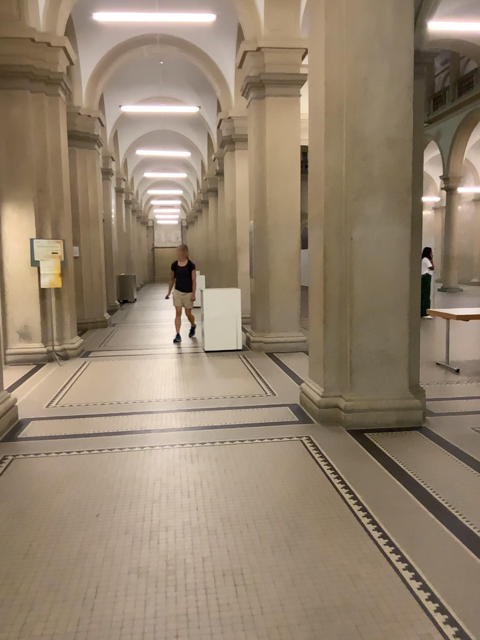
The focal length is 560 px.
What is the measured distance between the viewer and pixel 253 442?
4.48 metres

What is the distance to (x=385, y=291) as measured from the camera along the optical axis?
15.9 ft

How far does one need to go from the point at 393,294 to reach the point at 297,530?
2485 mm

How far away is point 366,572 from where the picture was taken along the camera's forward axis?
2.62 m

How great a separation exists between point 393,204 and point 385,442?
1992 mm

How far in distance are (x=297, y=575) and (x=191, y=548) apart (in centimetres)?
57

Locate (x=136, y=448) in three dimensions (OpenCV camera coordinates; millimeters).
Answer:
(-805, 996, 4387)

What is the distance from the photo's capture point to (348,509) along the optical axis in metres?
3.27

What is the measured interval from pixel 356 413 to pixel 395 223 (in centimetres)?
167

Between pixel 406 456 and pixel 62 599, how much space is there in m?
2.60

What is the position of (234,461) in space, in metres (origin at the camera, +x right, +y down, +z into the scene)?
(-0.04, 1.02, 4.08)

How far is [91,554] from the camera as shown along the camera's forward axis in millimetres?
2823

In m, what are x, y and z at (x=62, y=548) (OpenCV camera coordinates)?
(-0.91, 1.17, 2.88)

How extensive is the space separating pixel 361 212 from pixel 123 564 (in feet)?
11.0

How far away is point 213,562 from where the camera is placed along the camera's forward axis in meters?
2.73

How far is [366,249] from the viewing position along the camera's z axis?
4792 mm

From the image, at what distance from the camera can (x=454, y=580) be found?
2.54m

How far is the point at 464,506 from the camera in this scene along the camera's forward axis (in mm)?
3282
